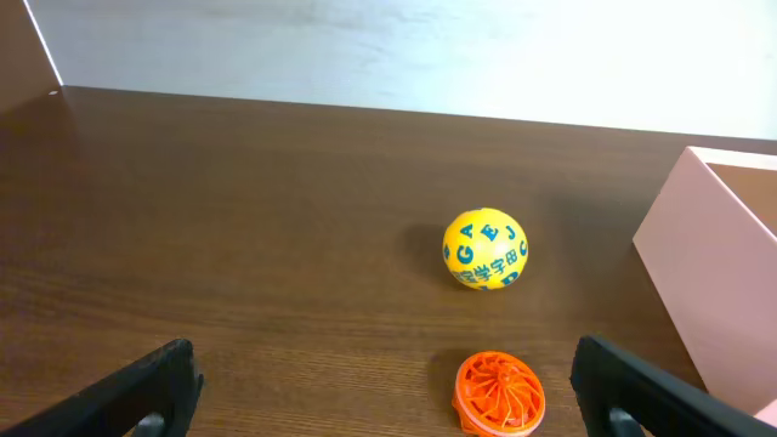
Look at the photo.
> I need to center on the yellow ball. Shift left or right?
My answer: right.
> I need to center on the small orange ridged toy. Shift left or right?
My answer: right.
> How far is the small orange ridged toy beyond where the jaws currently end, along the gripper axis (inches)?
Looks like 3.6 inches.
